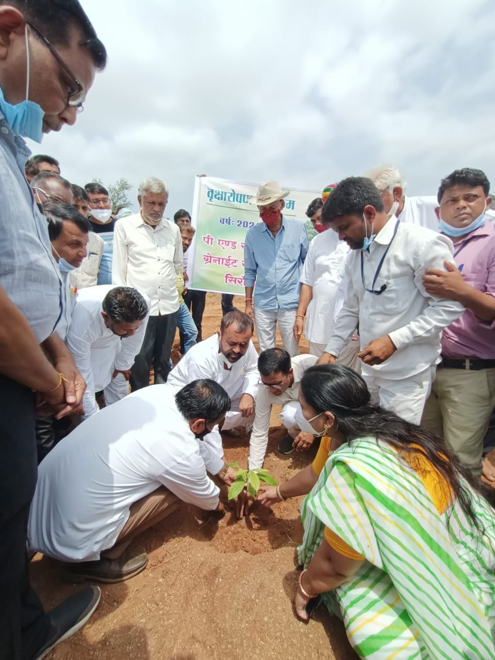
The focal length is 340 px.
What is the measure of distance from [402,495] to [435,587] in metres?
0.33

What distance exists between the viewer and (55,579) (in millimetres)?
1979

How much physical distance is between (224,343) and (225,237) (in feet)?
10.5

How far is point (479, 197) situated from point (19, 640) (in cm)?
315

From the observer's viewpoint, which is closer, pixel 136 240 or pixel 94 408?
pixel 94 408

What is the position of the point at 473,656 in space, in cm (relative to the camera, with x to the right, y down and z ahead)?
(78, 113, 120)

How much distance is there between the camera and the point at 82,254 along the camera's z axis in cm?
262

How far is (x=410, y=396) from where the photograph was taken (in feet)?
7.07

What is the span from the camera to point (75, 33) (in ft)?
3.24

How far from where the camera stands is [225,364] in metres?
3.17

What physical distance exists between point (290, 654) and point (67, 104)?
2346 mm

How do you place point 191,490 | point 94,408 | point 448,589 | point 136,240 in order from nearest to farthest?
1. point 448,589
2. point 191,490
3. point 94,408
4. point 136,240

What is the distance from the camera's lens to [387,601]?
141 cm

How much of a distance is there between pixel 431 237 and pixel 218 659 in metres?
2.38

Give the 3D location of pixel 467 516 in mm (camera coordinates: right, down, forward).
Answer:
(913, 772, 1427)

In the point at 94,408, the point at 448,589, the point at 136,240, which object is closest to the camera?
the point at 448,589

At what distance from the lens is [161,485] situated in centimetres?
212

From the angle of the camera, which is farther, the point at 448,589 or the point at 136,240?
the point at 136,240

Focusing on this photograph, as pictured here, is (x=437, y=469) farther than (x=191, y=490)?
No

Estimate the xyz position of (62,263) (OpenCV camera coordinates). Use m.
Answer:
(-1.36, -0.49, 2.53)

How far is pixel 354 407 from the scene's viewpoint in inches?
64.4

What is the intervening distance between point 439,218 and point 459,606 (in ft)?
7.67

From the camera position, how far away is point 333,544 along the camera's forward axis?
4.70 ft
